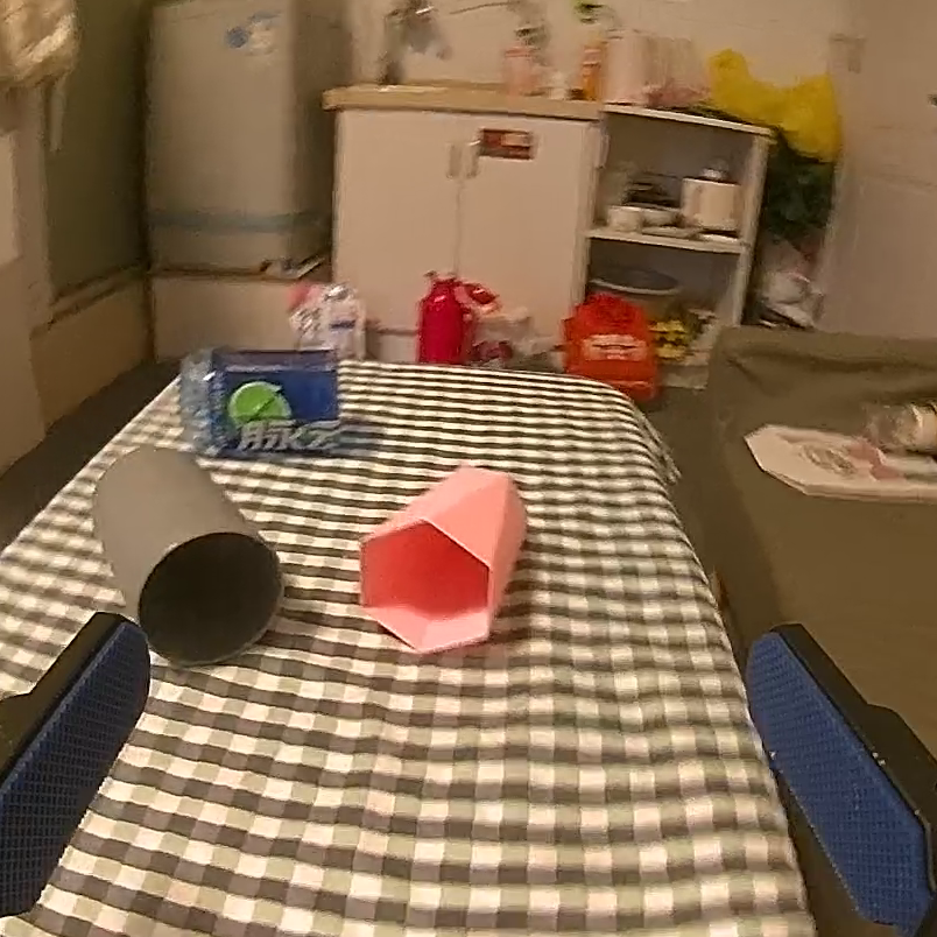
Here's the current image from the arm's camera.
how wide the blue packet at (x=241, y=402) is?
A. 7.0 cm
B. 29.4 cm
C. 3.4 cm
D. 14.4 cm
A.
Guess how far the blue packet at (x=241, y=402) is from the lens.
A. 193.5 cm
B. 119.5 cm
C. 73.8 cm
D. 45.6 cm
D.
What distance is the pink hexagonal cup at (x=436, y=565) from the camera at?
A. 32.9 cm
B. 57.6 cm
A.
